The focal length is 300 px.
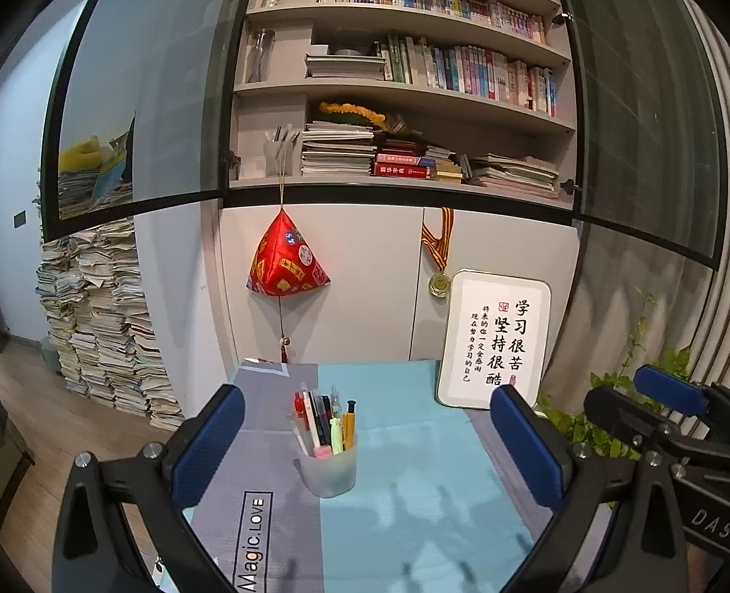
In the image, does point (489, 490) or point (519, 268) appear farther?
point (519, 268)

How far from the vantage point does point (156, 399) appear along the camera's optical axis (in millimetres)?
895

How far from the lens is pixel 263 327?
793mm

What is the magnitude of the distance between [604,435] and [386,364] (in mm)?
585

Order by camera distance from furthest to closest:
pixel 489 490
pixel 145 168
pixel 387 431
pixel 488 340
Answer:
pixel 145 168
pixel 488 340
pixel 387 431
pixel 489 490

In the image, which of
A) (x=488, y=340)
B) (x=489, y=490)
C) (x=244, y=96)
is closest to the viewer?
(x=489, y=490)

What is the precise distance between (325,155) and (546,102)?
794 millimetres

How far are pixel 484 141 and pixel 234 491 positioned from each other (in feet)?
3.680

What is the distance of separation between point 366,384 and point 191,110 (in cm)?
71.1

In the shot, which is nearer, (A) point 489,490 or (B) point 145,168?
(A) point 489,490

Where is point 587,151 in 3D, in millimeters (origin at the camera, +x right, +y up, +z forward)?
(689, 458, 635)

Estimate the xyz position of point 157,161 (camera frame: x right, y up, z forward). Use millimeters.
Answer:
(-437, 285, 455)

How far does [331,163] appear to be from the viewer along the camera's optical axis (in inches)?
27.72

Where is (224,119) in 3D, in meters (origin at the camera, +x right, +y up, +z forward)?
(-0.357, 0.450, 0.584)

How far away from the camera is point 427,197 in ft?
2.324

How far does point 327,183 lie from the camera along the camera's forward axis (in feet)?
2.241

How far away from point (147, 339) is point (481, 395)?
3.412 feet

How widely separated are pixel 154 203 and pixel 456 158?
84.7 centimetres

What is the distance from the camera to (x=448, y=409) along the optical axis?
0.475m

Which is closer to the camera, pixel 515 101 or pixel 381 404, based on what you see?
pixel 381 404

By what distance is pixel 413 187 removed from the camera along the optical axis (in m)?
0.698

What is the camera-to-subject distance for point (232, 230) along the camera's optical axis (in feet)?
2.252

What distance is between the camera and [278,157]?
662mm
